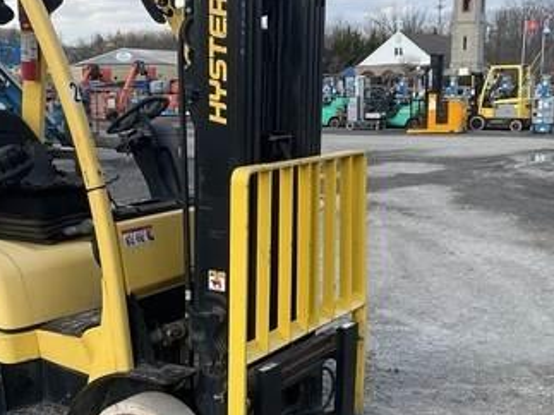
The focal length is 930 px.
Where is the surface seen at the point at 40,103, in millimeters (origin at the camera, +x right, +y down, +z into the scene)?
(-1272, -556, 5012)

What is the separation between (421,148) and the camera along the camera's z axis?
26506 mm

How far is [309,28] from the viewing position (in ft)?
13.0

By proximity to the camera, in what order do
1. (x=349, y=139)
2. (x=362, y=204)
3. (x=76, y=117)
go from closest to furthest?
1. (x=76, y=117)
2. (x=362, y=204)
3. (x=349, y=139)

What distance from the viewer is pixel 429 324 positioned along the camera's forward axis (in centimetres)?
718

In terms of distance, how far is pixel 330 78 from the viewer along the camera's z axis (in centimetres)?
4792

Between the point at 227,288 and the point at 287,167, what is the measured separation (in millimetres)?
536

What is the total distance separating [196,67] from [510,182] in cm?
1490

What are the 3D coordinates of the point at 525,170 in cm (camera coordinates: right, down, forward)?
(530, -78, 2007)

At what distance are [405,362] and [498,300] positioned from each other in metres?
2.14

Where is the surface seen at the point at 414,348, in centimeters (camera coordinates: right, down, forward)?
(96, 100, 651)

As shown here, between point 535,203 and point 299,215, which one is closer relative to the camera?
point 299,215

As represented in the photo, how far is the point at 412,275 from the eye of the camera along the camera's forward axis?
913 centimetres

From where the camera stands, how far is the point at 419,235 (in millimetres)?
11572

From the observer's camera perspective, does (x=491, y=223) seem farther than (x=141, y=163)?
Yes

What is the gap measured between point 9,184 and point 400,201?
11277 mm

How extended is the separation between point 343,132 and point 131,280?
32.1 metres

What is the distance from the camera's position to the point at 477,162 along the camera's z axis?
72.3ft

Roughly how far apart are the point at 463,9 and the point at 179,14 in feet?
207

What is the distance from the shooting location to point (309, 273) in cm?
395

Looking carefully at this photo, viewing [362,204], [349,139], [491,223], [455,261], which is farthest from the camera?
[349,139]

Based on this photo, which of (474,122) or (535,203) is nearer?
(535,203)

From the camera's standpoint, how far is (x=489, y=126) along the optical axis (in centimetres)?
3491
